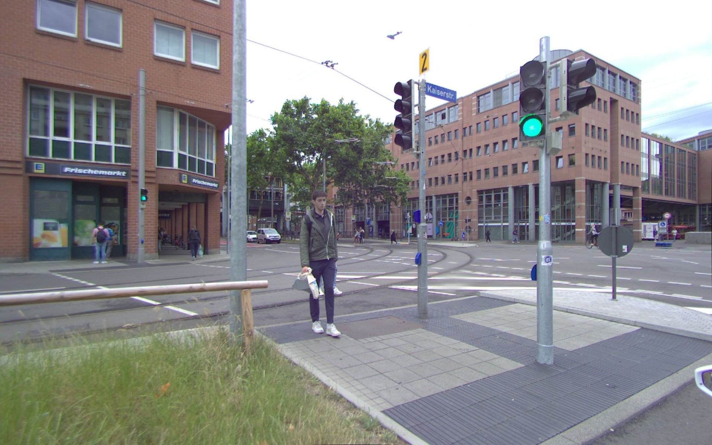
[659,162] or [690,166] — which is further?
[690,166]

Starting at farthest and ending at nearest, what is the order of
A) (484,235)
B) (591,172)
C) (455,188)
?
(455,188)
(484,235)
(591,172)

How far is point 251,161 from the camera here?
5415 cm

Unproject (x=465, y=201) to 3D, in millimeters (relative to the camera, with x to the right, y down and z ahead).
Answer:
(15481, -3366, 53073)

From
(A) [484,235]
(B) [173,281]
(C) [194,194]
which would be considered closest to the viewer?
(B) [173,281]

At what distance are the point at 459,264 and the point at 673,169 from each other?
87619 millimetres

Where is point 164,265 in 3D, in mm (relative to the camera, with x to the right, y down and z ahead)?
(-7913, 1591, 14864)

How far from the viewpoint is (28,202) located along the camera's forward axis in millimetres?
15475

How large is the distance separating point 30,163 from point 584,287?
2065 cm

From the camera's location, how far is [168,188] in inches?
827

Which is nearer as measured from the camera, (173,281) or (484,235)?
(173,281)

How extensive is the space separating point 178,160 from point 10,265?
26.1ft

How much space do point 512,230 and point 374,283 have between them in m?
39.4

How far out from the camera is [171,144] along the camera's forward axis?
18262 mm

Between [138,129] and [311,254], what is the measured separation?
15.1m

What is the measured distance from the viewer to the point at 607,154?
4450cm

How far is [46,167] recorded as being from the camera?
15616mm

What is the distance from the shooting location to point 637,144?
47215mm

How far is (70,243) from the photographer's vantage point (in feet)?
55.7

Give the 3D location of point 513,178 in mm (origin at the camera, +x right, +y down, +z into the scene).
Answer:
(19475, -5591, 45865)

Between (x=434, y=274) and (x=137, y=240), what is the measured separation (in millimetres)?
13044

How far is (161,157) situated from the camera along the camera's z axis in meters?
18.1

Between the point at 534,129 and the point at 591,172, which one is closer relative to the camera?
the point at 534,129
